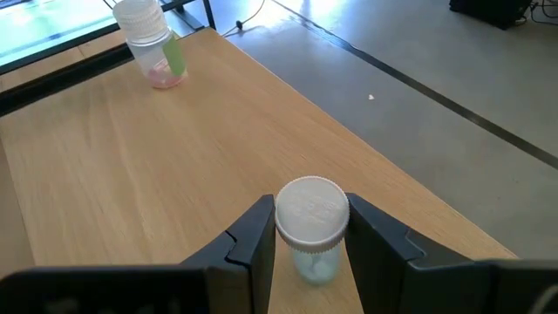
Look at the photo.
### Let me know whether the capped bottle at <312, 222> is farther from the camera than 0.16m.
No

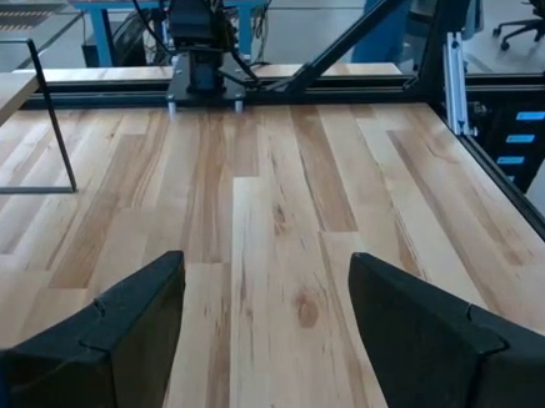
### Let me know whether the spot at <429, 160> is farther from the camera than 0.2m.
Yes

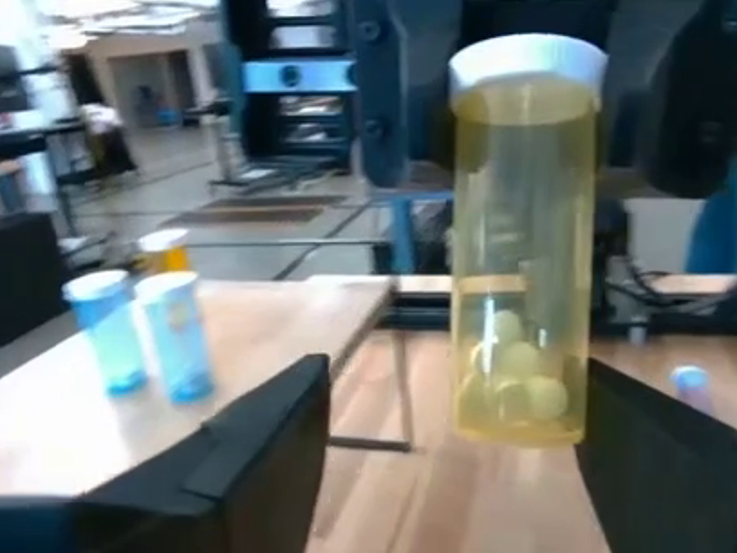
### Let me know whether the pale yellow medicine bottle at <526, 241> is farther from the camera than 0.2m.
No

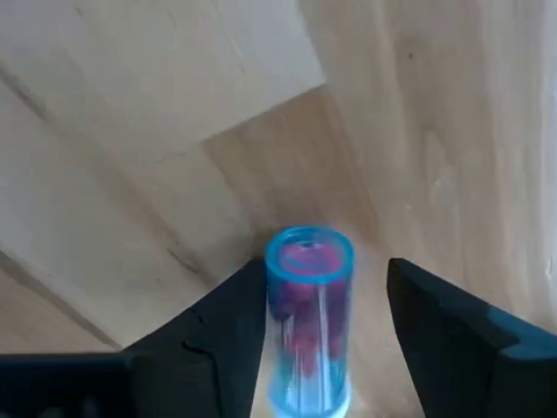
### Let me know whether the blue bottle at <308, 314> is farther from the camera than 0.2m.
No

